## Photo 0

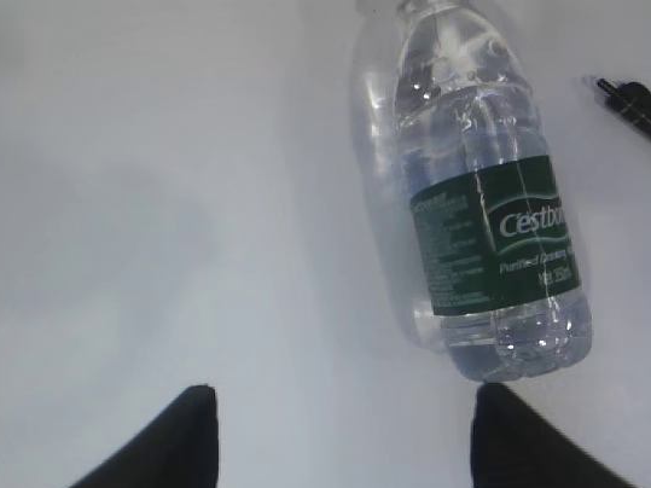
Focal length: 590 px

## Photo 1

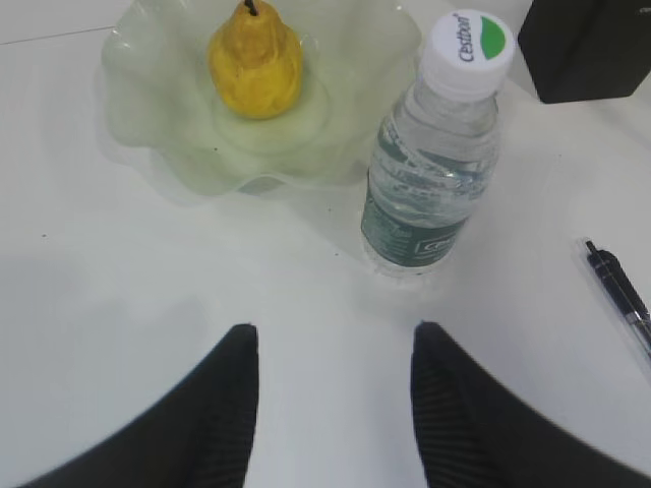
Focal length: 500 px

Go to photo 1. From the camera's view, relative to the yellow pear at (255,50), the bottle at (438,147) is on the right.
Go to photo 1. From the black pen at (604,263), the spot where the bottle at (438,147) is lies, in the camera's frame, 13.2 cm left, 5.7 cm up and 11.4 cm back.
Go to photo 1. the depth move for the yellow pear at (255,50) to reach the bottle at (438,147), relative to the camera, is closer
